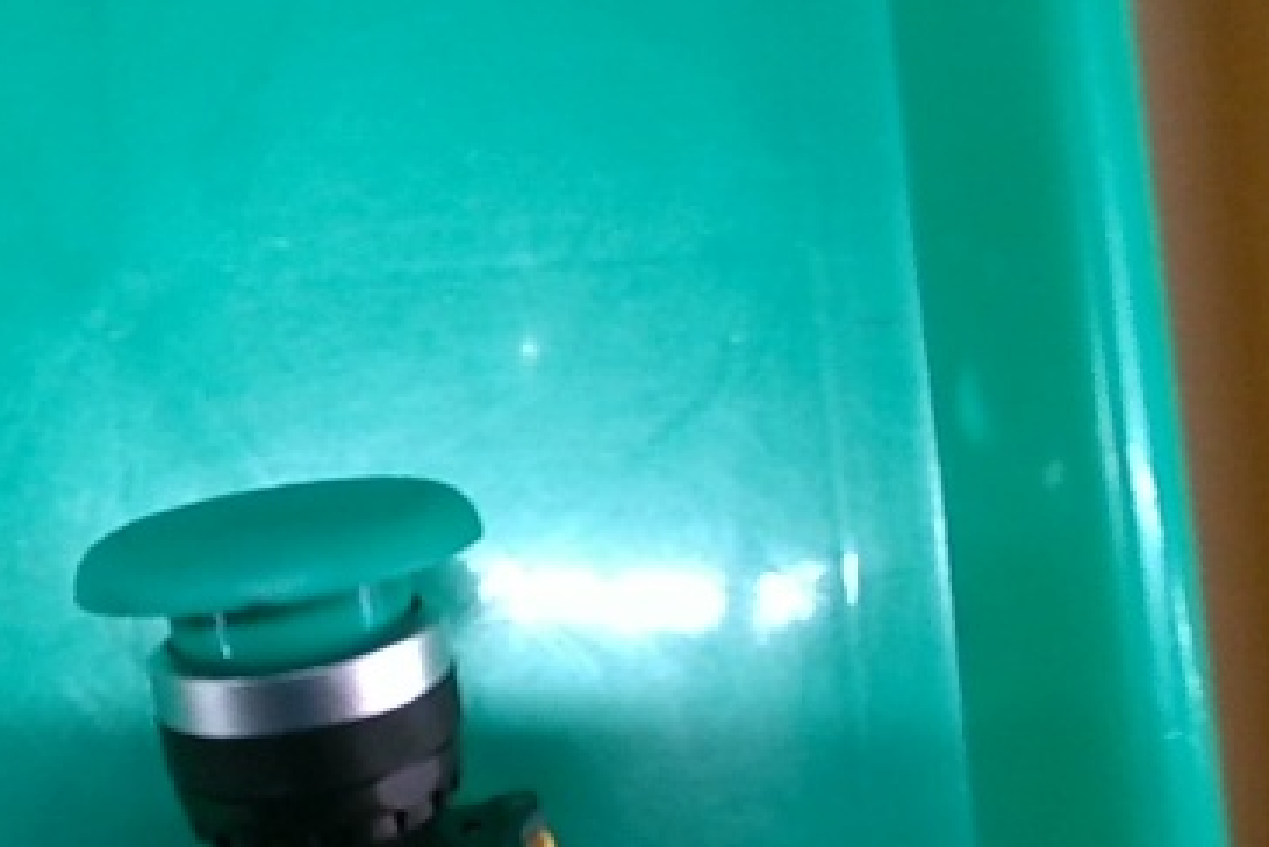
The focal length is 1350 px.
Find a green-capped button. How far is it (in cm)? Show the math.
Location: (284, 576)
Edges: (84, 608), (453, 552)
Apparent size = √((453 − 84)² + (608 − 552)²) = 373 px
True size ≈ 3.5 cm
Distance from the camera = focal length × true size ÷ apparent size = 1350 × 3.5 ÷ 373 = 12.7 cm
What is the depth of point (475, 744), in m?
0.174
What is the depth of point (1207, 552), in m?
0.176
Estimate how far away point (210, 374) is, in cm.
17.7
